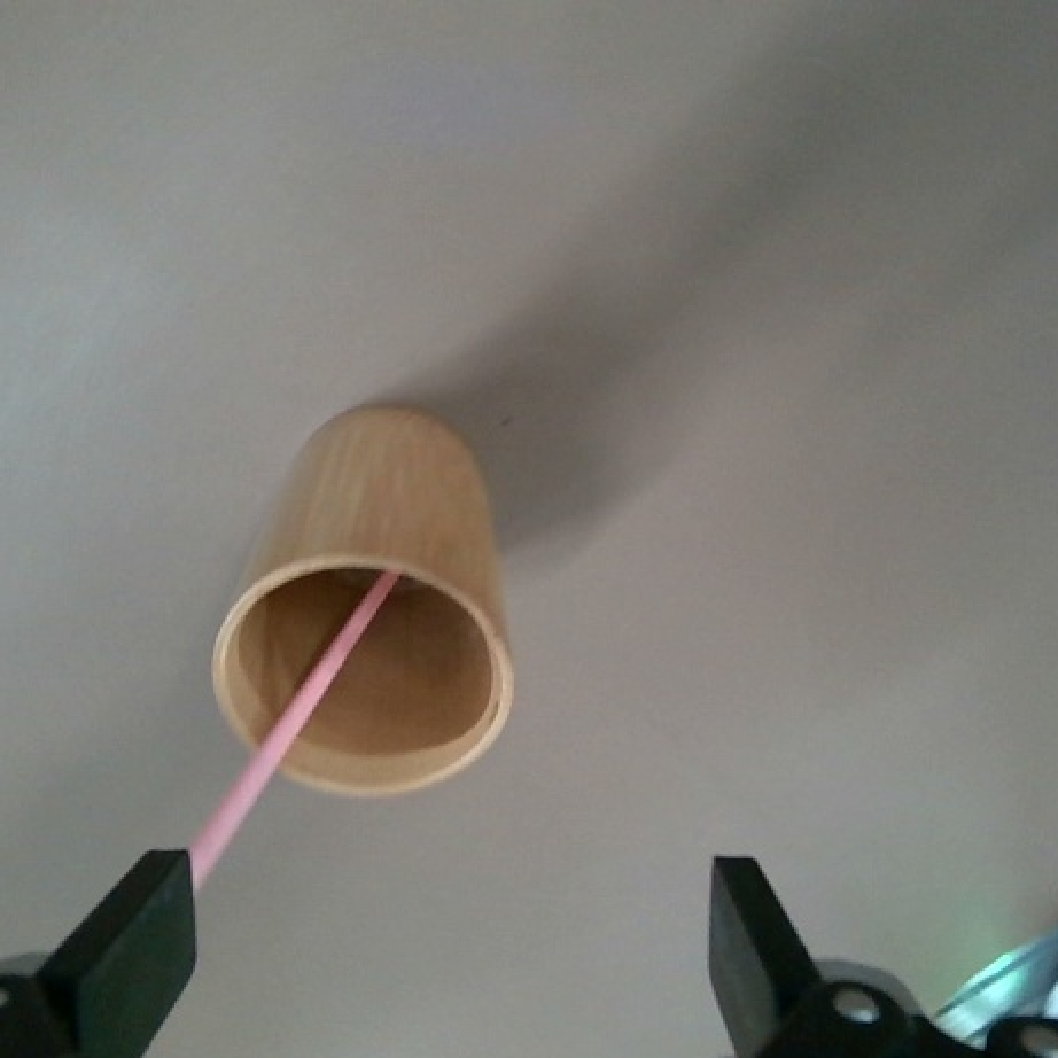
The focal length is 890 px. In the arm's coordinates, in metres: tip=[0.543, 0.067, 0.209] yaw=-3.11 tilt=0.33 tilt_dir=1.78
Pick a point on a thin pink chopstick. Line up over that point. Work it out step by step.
Thin pink chopstick: pixel (221, 827)
Going straight down, the gripper lands at: (455, 477)
Offset right in the image ~ -0.065 m
Offset up in the image ~ -0.042 m
Image right, in the arm's axes = (cos(yaw), sin(yaw)) = (cos(-3.11), sin(-3.11)) = (-1.000, -0.032)
Image up, in the arm's axes = (-sin(yaw), cos(yaw)) = (0.032, -1.000)
Move = offset right * image right + offset up * image up = -0.065 * (-1.000, -0.032) + (-0.042) * (0.032, -1.000) = (0.064, 0.044) m
New position = tip + move = (0.543, 0.067) + (0.064, 0.044) = (0.607, 0.111) m
Distance to move = sqrt(0.064**2 + 0.044**2) = 0.078 m
Lined up before the move (within 0.02 m)? 0.078 >= 0.02, so no
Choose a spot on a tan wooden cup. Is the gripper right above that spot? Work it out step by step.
Tan wooden cup: pixel (384, 492)
Going straight down, the gripper lands at: (455, 477)
Offset right in the image ~ -0.021 m
Offset up in the image ~ 0.028 m
Image right, in the arm's axes = (cos(yaw), sin(yaw)) = (cos(-3.11), sin(-3.11)) = (-1.000, -0.032)
Image up, in the arm's axes = (-sin(yaw), cos(yaw)) = (0.032, -1.000)
Move = offset right * image right + offset up * image up = -0.021 * (-1.000, -0.032) + 0.028 * (0.032, -1.000) = (0.022, -0.027) m
New position = tip + move = (0.543, 0.067) + (0.022, -0.027) = (0.565, 0.040) m
Distance to move = sqrt(0.022**2 + (-0.027)**2) = 0.035 m
Lined up (within 0.02 m)? 0.035 >= 0.02, so no
